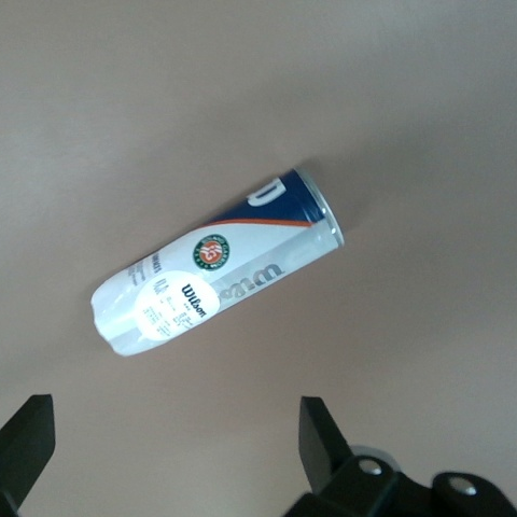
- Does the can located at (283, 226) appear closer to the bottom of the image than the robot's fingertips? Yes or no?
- No.
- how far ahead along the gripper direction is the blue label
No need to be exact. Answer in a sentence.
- Along where the gripper points, the separation between its tips and the blue label is 0.17 m.
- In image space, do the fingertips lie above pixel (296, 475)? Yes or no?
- Yes.
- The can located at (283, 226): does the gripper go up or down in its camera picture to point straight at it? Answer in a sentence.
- From the wrist cam's viewpoint, getting the tool on the can means going up.
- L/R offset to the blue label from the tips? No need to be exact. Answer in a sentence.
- Lining my fingers up with the blue label takes a sideways move of 0.07 m to the right.
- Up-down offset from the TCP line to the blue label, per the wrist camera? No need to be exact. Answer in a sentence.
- Aligning the fingers with the blue label, as seen in the wrist camera, takes a vertical move of 0.10 m up.
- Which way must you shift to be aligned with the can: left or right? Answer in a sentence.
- Horizontally, the can is offset from the gripper to the right.
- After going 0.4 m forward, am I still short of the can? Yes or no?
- no
